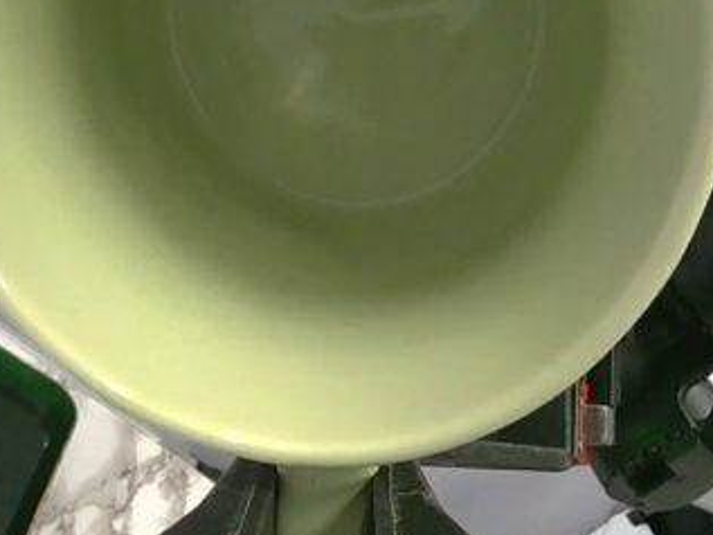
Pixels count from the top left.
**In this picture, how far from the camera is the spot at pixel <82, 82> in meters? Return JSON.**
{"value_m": 0.136}

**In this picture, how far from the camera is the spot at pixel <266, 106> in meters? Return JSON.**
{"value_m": 0.163}

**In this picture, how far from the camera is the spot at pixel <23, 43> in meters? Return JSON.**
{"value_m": 0.122}

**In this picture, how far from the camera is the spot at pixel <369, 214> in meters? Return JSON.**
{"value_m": 0.162}

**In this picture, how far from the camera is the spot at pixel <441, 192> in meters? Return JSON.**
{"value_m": 0.160}

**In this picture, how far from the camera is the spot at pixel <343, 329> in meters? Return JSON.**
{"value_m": 0.137}

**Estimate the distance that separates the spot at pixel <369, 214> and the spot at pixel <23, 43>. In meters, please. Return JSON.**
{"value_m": 0.065}

